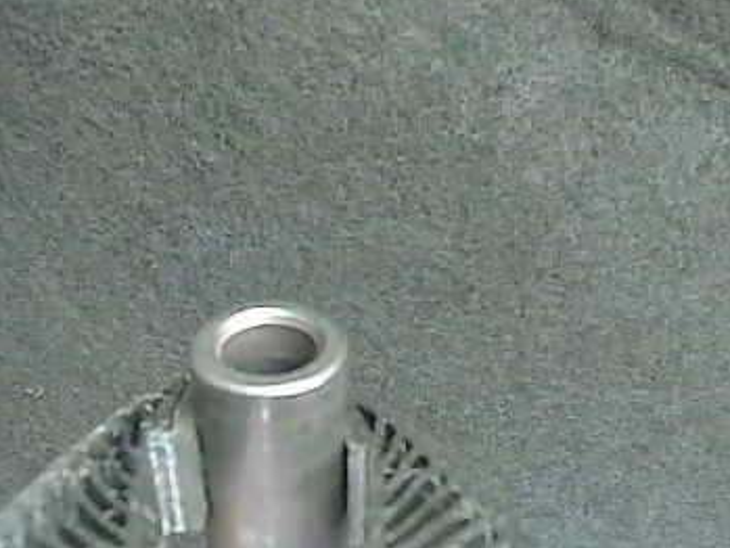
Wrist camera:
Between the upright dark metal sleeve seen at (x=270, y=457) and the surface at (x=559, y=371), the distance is 106 millimetres.
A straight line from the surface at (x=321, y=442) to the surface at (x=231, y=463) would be 12 millimetres long.
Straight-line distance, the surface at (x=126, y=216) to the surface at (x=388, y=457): 94 millimetres.
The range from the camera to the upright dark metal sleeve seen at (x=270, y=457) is 114 millimetres.
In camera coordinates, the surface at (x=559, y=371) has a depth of 206 millimetres.
